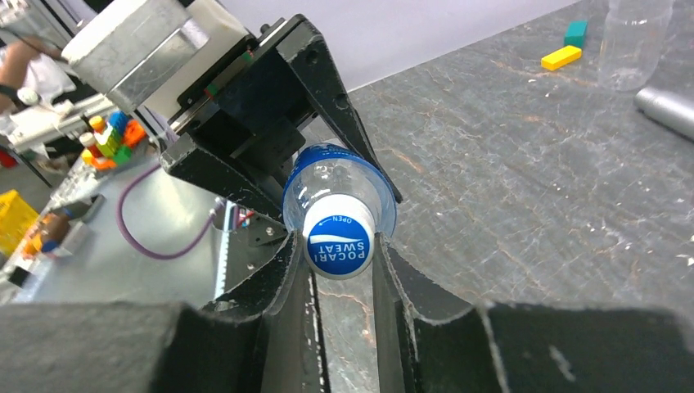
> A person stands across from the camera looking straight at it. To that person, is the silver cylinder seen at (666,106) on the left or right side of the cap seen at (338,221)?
left
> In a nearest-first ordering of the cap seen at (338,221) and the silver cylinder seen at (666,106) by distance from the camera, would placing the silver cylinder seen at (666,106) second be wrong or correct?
correct
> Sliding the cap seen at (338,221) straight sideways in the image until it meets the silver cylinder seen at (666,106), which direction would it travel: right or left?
right
